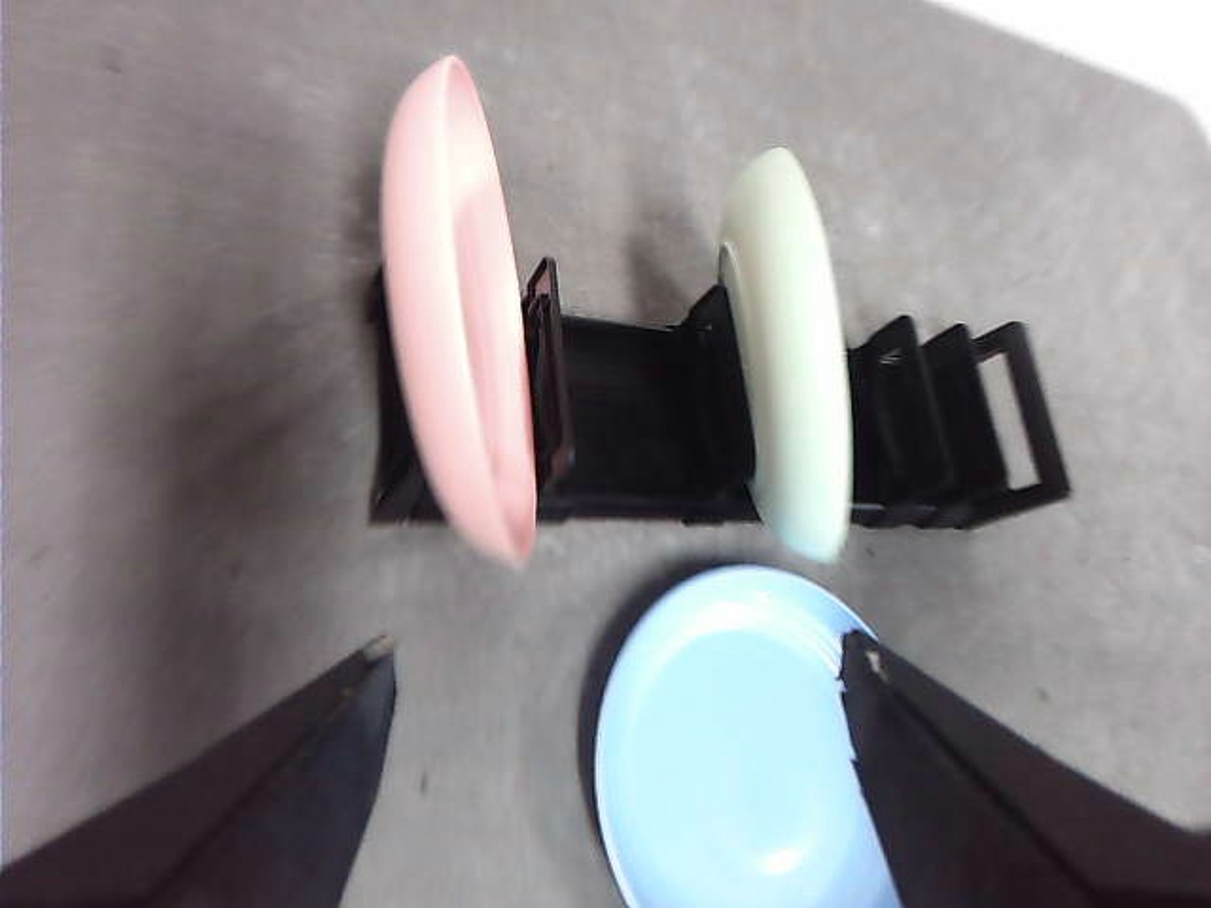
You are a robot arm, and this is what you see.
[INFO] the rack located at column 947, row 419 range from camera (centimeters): 54.1
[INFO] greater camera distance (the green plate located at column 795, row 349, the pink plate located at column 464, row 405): green plate
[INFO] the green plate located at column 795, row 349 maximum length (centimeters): 18.0
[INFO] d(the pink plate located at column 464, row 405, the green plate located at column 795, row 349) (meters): 0.135
